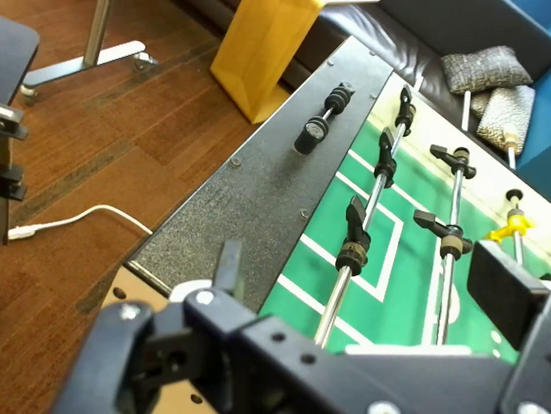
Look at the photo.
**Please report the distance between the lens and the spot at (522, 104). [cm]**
Roughly 257.1 cm.

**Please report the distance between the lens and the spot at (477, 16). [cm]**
Roughly 281.6 cm.

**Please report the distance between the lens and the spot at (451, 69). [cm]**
Roughly 281.0 cm.

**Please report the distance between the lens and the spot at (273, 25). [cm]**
Roughly 214.6 cm.

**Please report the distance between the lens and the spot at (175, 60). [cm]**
Roughly 235.6 cm.

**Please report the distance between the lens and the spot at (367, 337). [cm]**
Roughly 60.4 cm.

